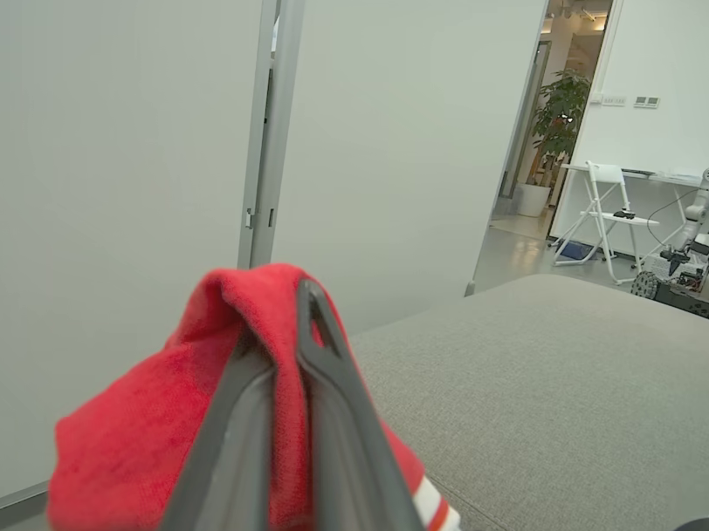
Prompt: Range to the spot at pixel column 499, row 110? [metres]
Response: 1.309

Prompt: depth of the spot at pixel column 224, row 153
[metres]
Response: 0.663

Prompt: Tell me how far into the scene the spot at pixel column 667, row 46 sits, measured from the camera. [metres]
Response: 3.307

